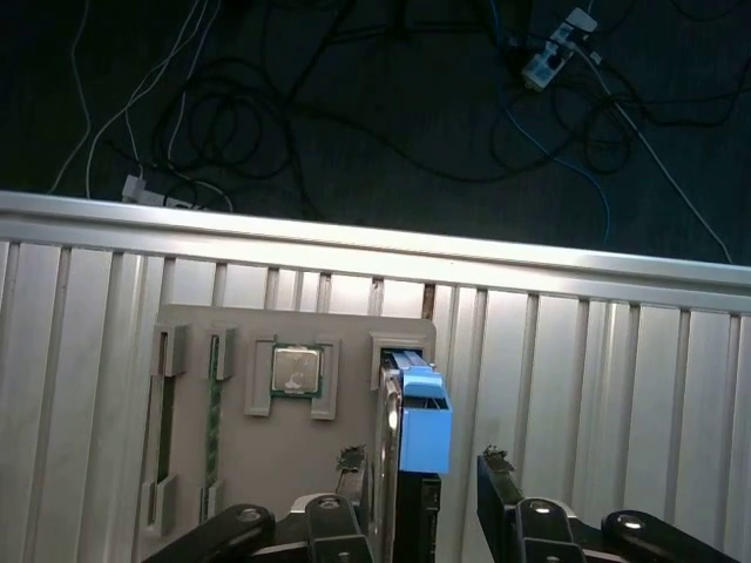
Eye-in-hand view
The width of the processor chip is 34 millimeters.
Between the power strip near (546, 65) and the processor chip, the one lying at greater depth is the power strip.
